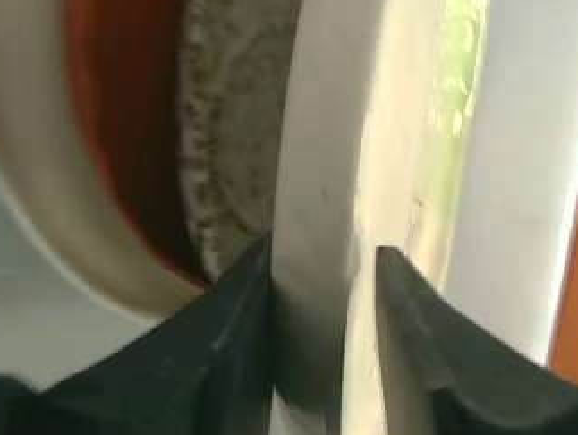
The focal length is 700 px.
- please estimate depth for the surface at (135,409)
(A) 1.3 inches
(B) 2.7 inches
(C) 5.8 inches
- B
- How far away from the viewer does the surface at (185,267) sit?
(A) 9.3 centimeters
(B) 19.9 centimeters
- B
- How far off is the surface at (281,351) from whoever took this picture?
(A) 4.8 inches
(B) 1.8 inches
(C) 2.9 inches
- A
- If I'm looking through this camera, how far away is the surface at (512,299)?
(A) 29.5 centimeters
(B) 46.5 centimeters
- A
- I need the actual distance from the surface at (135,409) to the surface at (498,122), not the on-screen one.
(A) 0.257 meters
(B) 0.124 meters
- A
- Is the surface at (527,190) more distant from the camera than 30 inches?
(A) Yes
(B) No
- B
